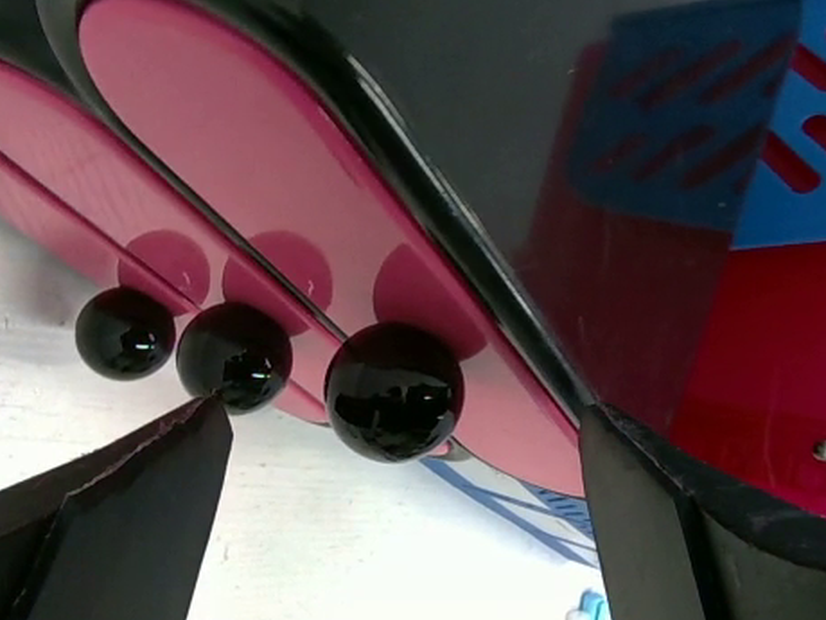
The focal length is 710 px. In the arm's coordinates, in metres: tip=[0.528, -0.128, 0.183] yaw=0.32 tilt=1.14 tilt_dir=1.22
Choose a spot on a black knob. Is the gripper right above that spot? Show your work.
Black knob: at (394, 389)
Going straight down, the gripper lands at: (401, 416)
Offset right in the image ≈ -0.005 m
Offset up in the image ≈ 0.007 m
Image right, in the arm's axes = (cos(yaw), sin(yaw)) = (cos(0.32), sin(0.32)) = (0.949, 0.315)
Image up, in the arm's axes = (-sin(yaw), cos(yaw)) = (-0.315, 0.949)
Move = offset right × image right + offset up × image up = -0.005 × (0.949, 0.315) + 0.007 × (-0.315, 0.949) = (-0.007, 0.005) m
Target = tip + move = (0.528, -0.128) + (-0.007, 0.005) = (0.521, -0.123) m
Length of the move = √((-0.007)² + 0.005²) = 0.009 m
Lined up (within 0.02 m)? 0.009 < 0.02, so yes
